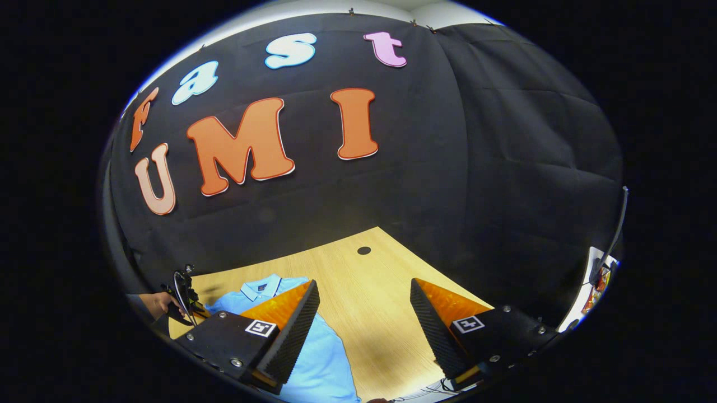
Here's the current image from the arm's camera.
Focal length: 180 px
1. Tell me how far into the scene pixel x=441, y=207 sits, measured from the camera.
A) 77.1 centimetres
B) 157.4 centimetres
A
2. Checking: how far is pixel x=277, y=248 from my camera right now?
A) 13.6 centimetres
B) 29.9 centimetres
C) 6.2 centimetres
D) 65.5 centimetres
D
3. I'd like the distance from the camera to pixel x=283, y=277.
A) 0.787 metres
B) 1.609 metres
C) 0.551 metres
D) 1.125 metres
C
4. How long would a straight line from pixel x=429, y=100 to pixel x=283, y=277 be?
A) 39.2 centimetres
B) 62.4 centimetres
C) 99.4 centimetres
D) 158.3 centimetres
C
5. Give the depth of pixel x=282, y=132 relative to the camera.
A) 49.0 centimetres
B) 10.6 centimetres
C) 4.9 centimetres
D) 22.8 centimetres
A
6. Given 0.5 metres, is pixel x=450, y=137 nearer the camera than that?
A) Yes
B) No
B
